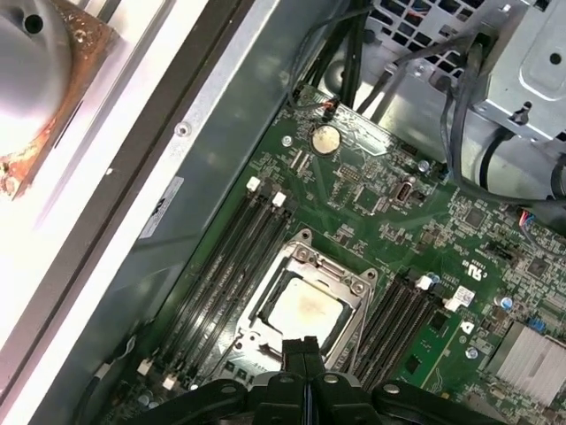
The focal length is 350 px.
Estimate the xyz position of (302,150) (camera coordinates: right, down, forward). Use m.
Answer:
(0.015, -0.048, 0.255)

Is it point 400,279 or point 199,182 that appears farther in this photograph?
point 400,279

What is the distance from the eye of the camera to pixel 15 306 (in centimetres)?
27.8

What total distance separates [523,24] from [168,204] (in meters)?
0.193

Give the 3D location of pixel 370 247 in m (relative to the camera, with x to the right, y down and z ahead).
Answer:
(0.065, 0.023, 0.254)

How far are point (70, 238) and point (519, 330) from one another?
281 mm

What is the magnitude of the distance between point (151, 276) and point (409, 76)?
0.233 metres

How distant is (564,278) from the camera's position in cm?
25.4

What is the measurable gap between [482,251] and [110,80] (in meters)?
0.315

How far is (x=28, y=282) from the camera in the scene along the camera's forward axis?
0.915 feet

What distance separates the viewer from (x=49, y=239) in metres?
0.280

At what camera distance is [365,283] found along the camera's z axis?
24.9cm

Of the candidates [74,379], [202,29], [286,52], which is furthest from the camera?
[286,52]

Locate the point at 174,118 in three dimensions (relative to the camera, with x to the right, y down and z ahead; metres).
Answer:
(-0.032, -0.030, 0.106)

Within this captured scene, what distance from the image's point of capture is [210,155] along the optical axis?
0.170 m

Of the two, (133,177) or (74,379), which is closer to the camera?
(133,177)

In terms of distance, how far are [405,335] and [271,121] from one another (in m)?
0.181

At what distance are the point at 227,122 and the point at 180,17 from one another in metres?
0.170

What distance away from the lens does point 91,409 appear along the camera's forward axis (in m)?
0.219

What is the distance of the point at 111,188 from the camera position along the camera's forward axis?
10.5 centimetres

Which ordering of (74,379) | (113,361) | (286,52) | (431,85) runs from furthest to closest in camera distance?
(431,85)
(113,361)
(286,52)
(74,379)

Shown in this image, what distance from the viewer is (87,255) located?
0.105m

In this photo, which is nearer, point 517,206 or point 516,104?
point 516,104
